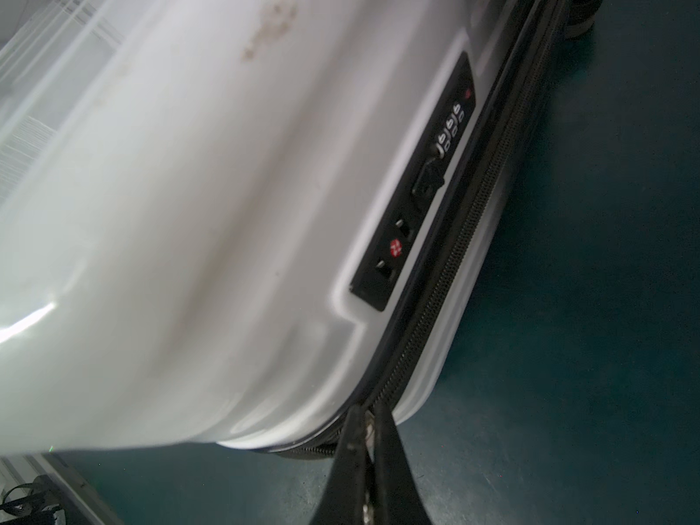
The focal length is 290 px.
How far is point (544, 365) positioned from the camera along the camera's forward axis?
0.754 feet

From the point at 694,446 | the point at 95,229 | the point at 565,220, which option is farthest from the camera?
the point at 565,220

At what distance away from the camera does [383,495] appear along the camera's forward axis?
61 millimetres

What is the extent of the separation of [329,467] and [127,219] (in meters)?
0.067

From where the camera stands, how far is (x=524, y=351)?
23.8cm

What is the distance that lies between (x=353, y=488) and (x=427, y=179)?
99 millimetres

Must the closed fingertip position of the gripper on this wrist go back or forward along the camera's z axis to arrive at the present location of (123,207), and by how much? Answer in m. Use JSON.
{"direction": "back", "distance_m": 0.033}

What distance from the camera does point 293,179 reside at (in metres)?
0.080

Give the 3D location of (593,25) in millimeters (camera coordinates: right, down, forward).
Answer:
(250, -227, 295)

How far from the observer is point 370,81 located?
0.089m

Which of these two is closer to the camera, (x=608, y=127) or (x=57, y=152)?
(x=57, y=152)

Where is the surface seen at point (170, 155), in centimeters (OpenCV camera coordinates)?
(-3.8, -2.1, 6.4)

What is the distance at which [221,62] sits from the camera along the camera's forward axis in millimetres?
66

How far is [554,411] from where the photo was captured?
0.219m

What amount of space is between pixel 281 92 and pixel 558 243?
0.268m

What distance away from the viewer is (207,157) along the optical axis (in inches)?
2.59

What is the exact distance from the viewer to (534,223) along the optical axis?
0.264 m

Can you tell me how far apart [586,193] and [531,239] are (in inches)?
2.26

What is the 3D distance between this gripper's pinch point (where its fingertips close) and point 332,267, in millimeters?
49

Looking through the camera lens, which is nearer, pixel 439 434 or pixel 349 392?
pixel 349 392

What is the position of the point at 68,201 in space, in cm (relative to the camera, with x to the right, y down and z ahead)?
(-5.9, -1.2, 6.2)

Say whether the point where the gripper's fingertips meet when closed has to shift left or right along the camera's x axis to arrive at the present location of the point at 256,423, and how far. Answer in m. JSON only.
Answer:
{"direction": "left", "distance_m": 0.038}

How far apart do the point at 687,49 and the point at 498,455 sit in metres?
0.363

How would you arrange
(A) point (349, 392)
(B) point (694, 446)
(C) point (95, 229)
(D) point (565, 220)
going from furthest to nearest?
1. (D) point (565, 220)
2. (B) point (694, 446)
3. (A) point (349, 392)
4. (C) point (95, 229)

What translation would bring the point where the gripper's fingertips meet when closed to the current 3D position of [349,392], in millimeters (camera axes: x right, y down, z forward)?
(-3, 0, 27)

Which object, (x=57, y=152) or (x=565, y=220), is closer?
(x=57, y=152)

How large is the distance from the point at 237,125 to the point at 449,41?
0.095m
